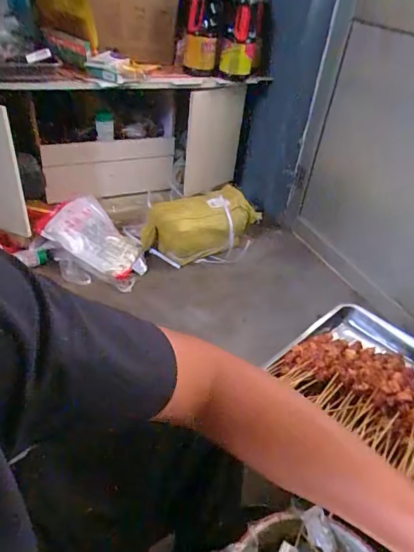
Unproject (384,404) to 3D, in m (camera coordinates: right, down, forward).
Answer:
(0.287, 0.207, 0.656)

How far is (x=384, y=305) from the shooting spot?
4.609ft

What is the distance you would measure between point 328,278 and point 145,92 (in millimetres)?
810

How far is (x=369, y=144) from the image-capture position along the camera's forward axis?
1357mm

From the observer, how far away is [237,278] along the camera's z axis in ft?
4.550

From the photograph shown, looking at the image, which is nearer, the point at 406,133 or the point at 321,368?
the point at 321,368

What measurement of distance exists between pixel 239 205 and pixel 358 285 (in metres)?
0.540

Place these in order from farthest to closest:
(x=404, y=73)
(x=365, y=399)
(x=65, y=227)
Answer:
1. (x=65, y=227)
2. (x=404, y=73)
3. (x=365, y=399)

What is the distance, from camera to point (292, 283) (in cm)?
135.8

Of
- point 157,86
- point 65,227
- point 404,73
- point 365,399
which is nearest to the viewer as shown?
point 365,399

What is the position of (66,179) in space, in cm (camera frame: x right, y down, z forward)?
(-47.8, -32.8, 138.2)

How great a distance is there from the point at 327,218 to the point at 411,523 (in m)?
1.319

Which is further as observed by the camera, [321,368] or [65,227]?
[65,227]

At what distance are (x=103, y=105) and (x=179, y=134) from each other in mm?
284

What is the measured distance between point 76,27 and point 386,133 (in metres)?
0.962

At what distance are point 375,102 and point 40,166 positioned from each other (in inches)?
41.83

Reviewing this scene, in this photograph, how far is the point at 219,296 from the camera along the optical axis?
1.384m

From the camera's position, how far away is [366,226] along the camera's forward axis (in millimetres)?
1452

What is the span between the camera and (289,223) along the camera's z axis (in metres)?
1.586

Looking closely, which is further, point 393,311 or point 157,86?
point 393,311

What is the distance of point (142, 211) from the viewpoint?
140.1cm

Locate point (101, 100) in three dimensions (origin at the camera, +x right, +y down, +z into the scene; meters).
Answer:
(-0.303, -0.504, 1.163)

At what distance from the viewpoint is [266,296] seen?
1370 millimetres
